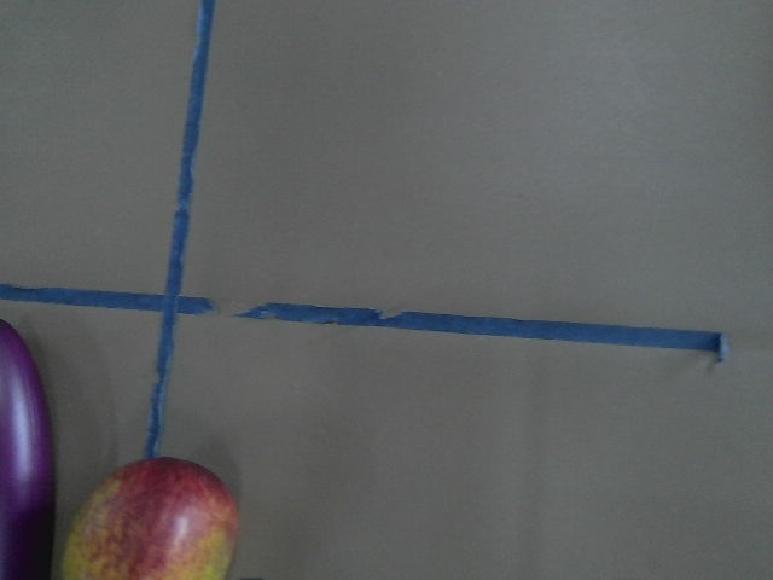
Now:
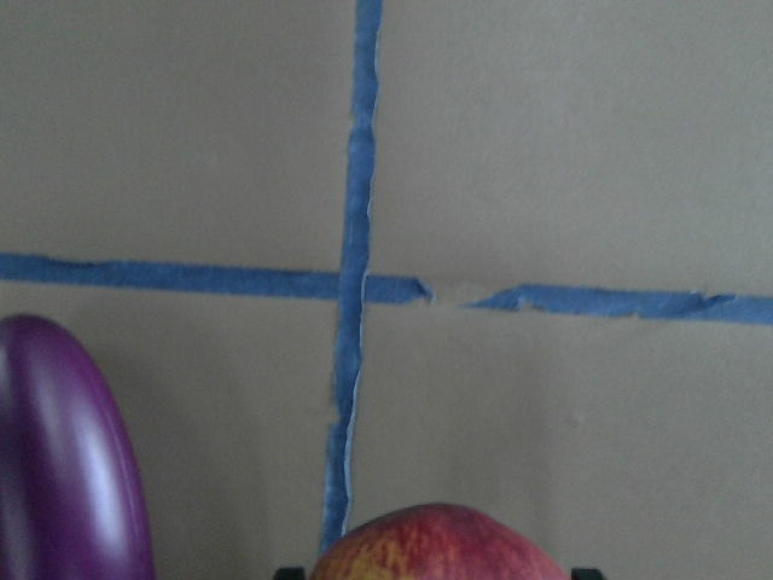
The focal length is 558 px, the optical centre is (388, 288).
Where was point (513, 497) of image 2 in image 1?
[253, 432]
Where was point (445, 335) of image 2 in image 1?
[221, 333]
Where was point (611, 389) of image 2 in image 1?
[316, 368]
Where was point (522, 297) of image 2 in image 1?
[267, 311]
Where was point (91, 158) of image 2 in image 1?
[34, 228]
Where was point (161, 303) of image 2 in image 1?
[66, 313]
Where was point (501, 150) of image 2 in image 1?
[262, 219]
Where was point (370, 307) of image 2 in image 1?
[179, 316]
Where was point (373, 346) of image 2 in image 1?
[180, 339]
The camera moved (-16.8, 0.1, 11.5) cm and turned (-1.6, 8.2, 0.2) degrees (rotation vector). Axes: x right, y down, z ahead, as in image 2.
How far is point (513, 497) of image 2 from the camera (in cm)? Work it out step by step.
Match in image 1: (253, 432)
Lens distortion: small
With the camera's turn undone = (253, 432) rotated by (1.6, -8.2, -0.2) degrees = (167, 422)
Shift in x = 167 − 513 = -346 px
Pixels from centre = 167 − 388 = -221 px
Depth = (focal length × move right − pixels from centre × move ahead) ÷ shift = (558 × (-16.8) − (-221) × 11.5) ÷ (-346) = (-9374.4 − (-2541.5)) ÷ (-346) = -6832.9 ÷ (-346) = 19.7 cm
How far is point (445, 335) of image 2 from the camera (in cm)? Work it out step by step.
Match in image 1: (221, 333)
Lens distortion: small
With the camera's turn undone = (221, 333) rotated by (1.6, -8.2, -0.2) degrees = (130, 320)
Shift in x = 130 − 445 = -315 px
Pixels from centre = 130 − 388 = -258 px
Depth = (focal length × move right − pixels from centre × move ahead) ÷ shift = (558 × (-16.8) − (-258) × 11.5) ÷ (-315) = (-9374.4 − (-2967)) ÷ (-315) = -6407.4 ÷ (-315) = 20.3 cm
